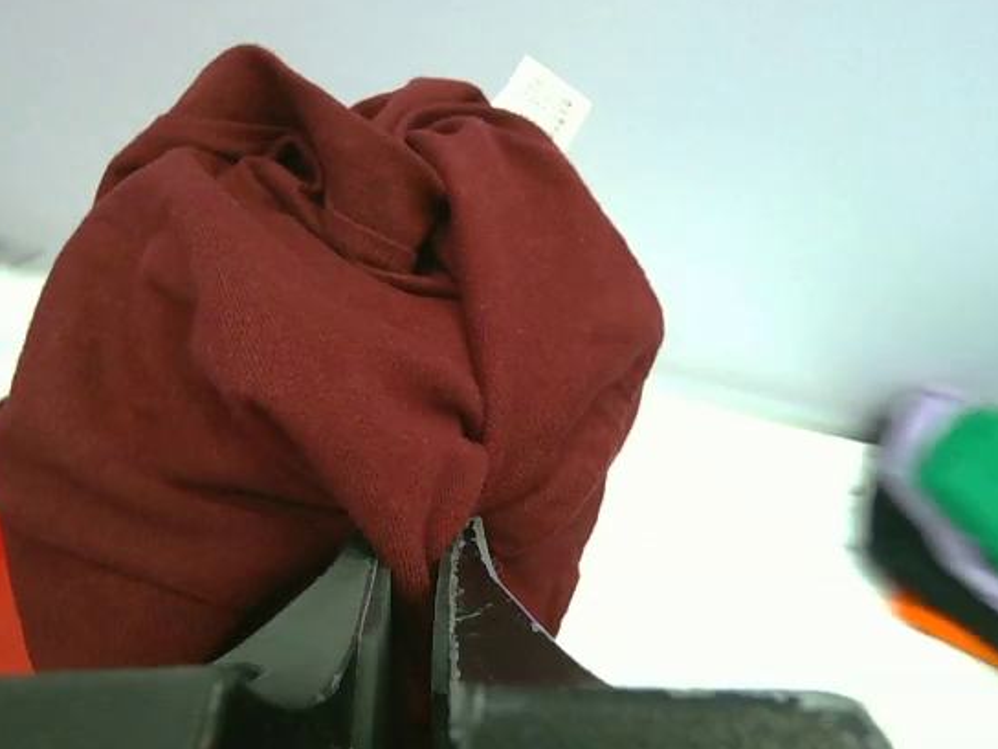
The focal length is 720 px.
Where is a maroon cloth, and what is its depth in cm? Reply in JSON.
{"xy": [327, 318], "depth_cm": 11.8}
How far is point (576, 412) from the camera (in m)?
0.14
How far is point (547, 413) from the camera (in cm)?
13.0
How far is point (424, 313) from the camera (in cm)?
13.1
